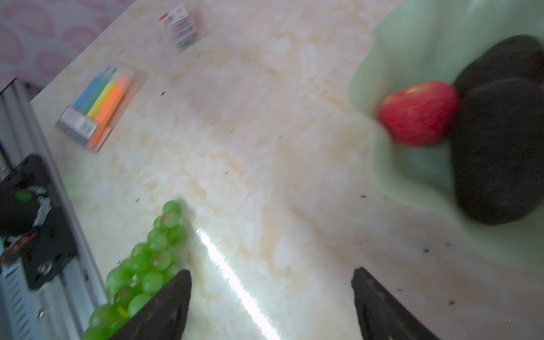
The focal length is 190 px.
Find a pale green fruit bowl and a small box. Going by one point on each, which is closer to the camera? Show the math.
Pale green fruit bowl: pixel (412, 44), depth ≈ 19.2 cm
Small box: pixel (179, 24), depth ≈ 29.7 cm
Depths: 19.2 < 29.7
Closer: pale green fruit bowl
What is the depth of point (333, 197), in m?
0.204
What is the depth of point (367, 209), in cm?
19.4
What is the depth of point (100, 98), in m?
0.303
